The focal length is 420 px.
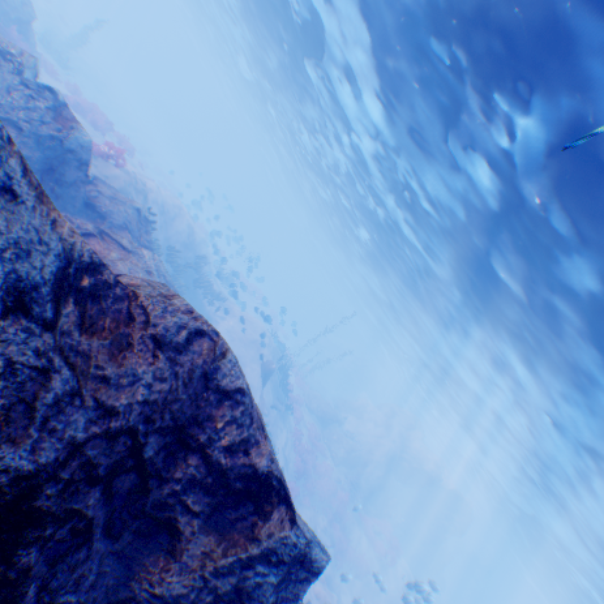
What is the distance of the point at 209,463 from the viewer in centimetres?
339

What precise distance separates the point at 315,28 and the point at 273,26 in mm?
6813

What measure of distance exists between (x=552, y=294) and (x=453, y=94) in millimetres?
6364

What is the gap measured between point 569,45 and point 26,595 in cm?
1010

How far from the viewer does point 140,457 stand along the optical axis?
3087mm

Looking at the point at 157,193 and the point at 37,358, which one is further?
the point at 157,193

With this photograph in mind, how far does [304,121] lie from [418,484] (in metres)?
32.0

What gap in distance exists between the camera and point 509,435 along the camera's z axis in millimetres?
25491

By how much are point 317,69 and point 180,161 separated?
61.6 meters

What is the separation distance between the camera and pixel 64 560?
2640 millimetres

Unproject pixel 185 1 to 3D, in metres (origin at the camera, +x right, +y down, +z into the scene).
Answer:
(-14.14, -36.45, 49.91)

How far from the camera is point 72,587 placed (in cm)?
268

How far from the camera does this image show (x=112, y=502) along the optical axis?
9.68ft

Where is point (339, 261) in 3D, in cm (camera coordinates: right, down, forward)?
(481, -523, 5371)

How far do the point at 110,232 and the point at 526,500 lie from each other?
34933 millimetres

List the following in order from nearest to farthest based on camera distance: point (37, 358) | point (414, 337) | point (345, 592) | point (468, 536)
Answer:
point (37, 358)
point (345, 592)
point (414, 337)
point (468, 536)

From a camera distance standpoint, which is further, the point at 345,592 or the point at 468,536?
the point at 468,536

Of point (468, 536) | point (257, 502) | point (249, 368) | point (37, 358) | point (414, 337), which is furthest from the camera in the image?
point (468, 536)

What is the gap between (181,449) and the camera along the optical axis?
337 centimetres

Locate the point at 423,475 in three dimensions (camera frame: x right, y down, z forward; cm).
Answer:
(1072, 1537, 3746)

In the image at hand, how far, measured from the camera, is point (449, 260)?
1833cm

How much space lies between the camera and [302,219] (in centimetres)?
6869

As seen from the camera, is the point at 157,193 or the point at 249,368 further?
the point at 249,368
